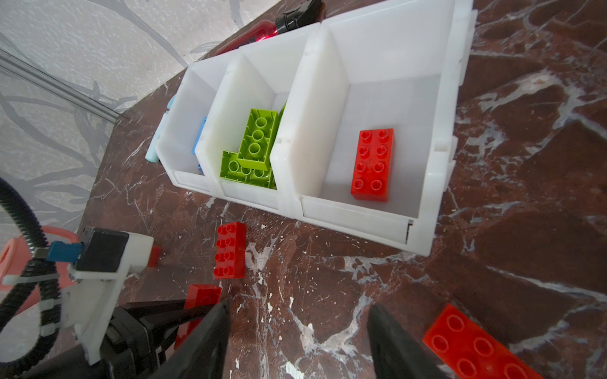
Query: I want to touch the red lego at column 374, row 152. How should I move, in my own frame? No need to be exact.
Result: You'd move 8 cm to the right, 3 cm up and 14 cm forward.
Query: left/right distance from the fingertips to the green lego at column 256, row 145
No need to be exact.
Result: That's 4 cm to the left.
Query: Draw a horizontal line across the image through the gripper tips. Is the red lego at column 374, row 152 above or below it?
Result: In the image, the red lego at column 374, row 152 is above the gripper tips.
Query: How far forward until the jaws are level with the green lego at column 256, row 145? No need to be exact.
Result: The green lego at column 256, row 145 is 17 cm ahead.
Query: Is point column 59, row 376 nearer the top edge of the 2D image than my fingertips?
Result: No.
